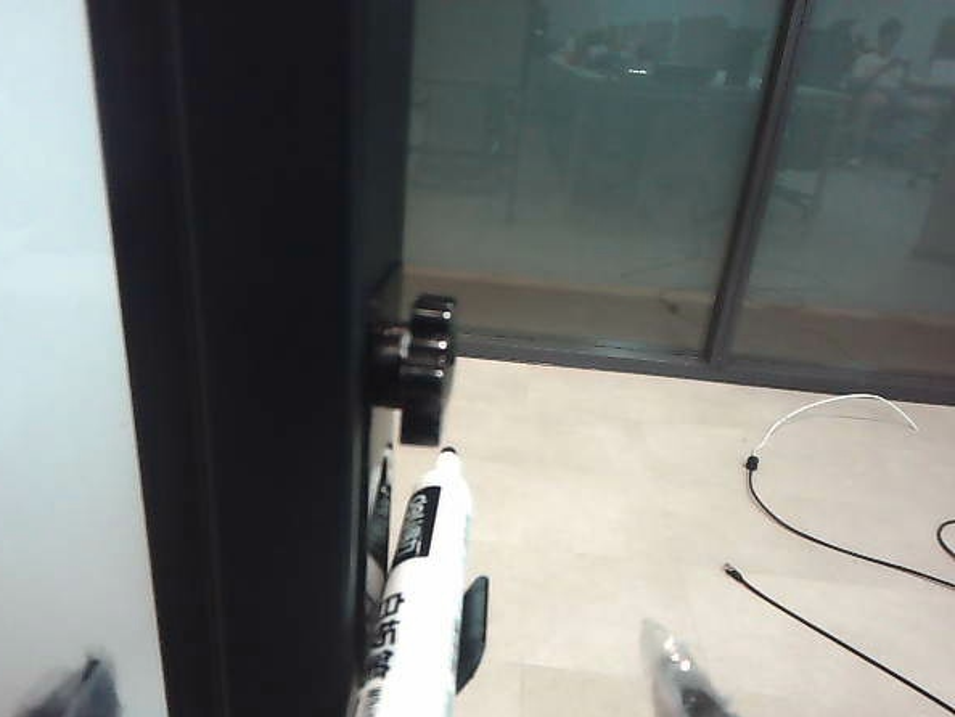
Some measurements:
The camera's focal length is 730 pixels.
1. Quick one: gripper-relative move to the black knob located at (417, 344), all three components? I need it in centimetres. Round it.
The gripper-frame move from the fingertips to the black knob located at (417, 344) is 0 centimetres to the right, 3 centimetres up and 3 centimetres forward.
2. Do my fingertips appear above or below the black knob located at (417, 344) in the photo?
The fingertips appear below the black knob located at (417, 344) in the photo.
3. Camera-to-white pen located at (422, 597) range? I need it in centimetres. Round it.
The depth of the white pen located at (422, 597) is 13 centimetres.
